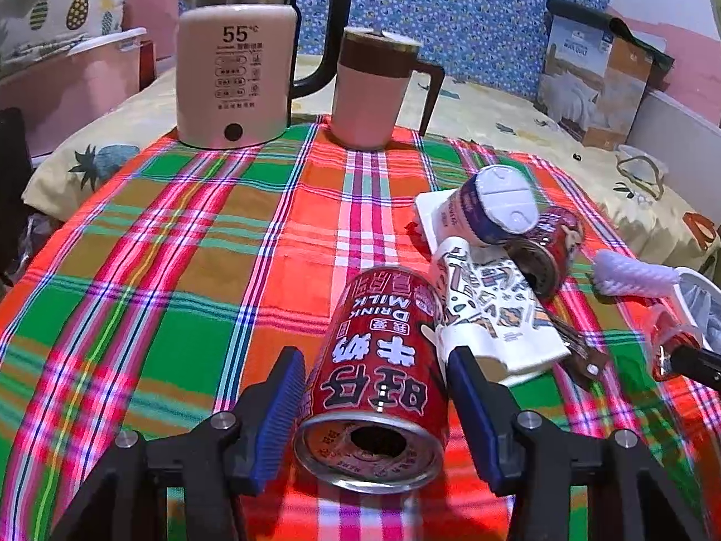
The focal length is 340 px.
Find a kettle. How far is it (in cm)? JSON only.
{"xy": [237, 33], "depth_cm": 24.6}
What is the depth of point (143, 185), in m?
0.240
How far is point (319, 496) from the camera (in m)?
0.110
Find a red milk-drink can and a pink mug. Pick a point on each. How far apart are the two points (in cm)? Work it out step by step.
Red milk-drink can: at (377, 448), depth: about 9.6 cm
Pink mug: at (377, 63), depth: about 29.6 cm
Gap across the image: about 25.4 cm
Depth gap = 29.6 - 9.6 = 20.0 cm
Total distance = sqrt(gap across the image^2 + depth gap^2) = sqrt(25.4^2 + 20.0^2) = 32.3 cm
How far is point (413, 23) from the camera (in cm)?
110.3
